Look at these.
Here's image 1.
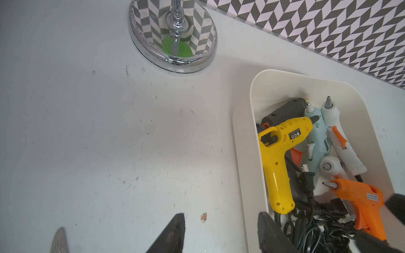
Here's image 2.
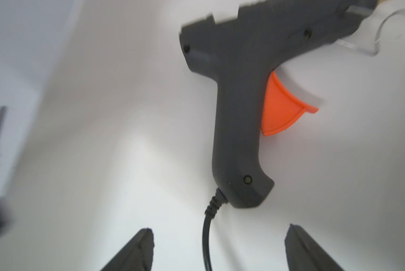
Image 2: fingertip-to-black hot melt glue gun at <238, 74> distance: 90 millimetres
